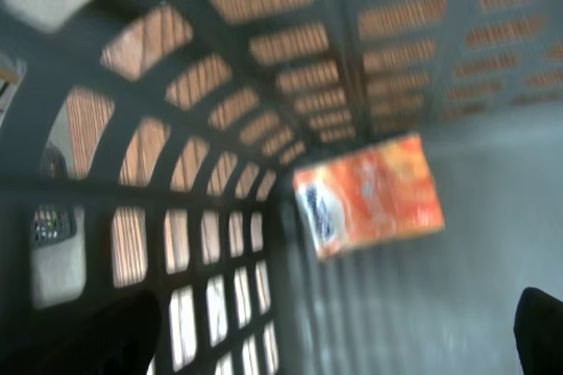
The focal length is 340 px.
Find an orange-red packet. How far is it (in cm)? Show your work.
Position in the image: (366, 194)
Edges: (307, 219), (432, 179)
Span in the image = sqrt((432 - 307)**2 + (219 - 179)**2) = 131 px
Physical span ~ 7.2 cm
Depth = focal length * physical span / span in the image = 340 * 7.2 / 131 = 18.7 cm
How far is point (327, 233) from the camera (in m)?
0.187
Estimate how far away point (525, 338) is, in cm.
8.2
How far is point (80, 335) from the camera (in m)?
0.069
